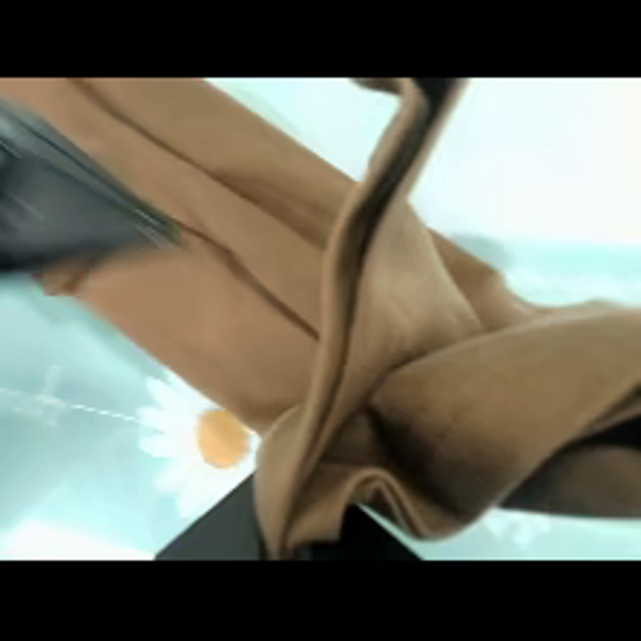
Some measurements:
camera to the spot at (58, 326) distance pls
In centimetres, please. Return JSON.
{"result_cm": 45.3}

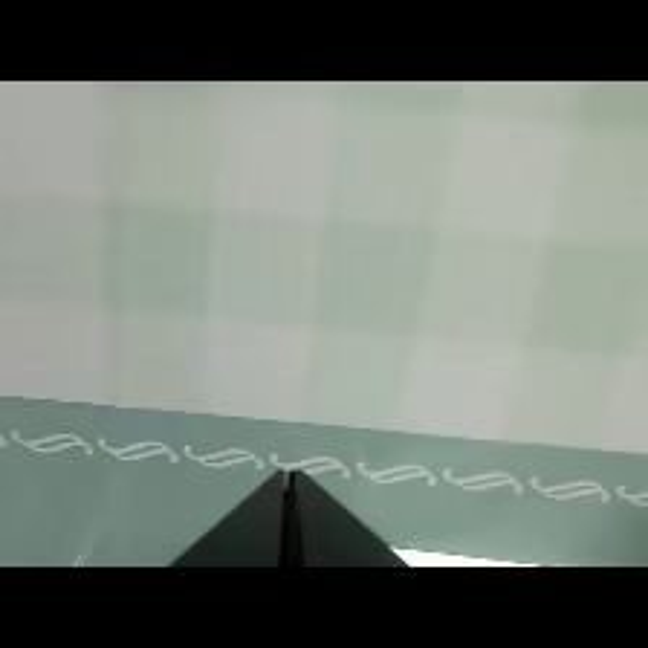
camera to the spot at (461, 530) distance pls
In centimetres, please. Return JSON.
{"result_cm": 29.7}

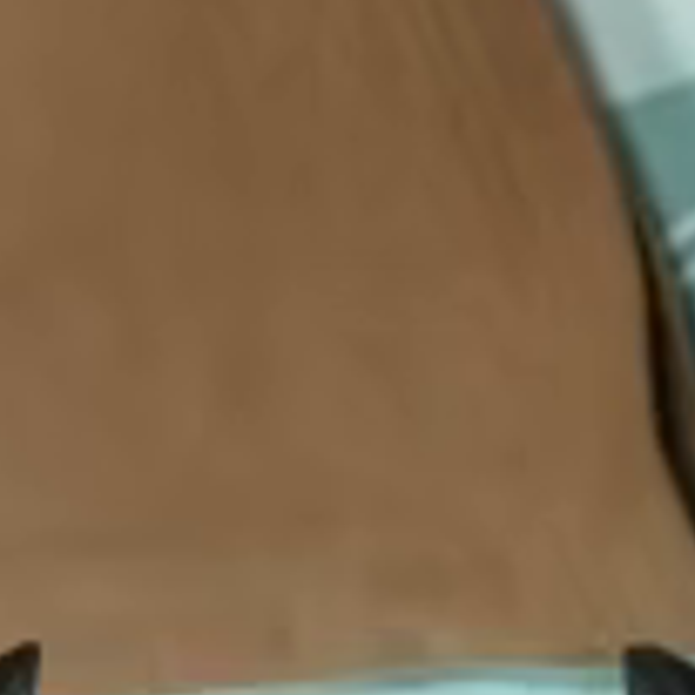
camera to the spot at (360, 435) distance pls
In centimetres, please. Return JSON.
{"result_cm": 25.0}

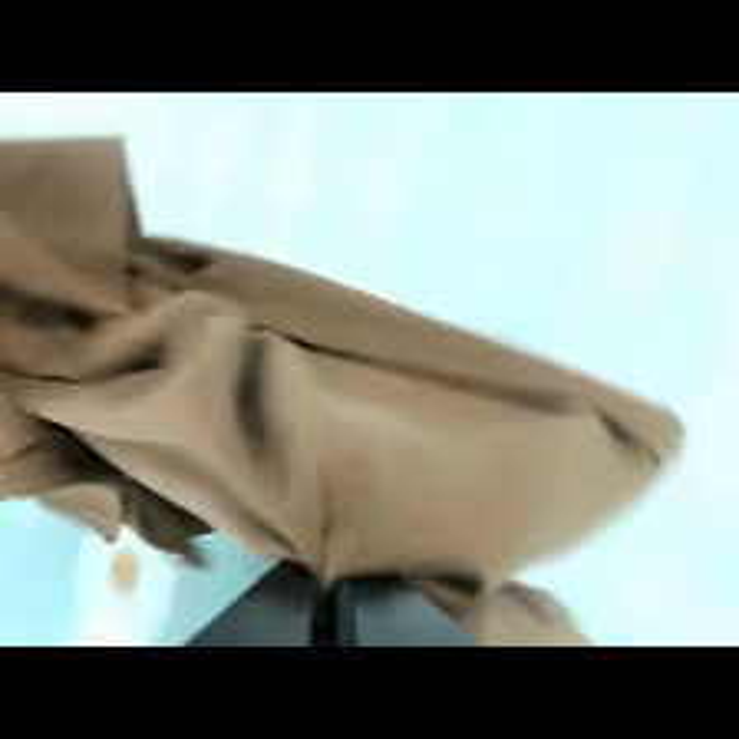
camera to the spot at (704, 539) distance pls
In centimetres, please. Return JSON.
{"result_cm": 38.5}

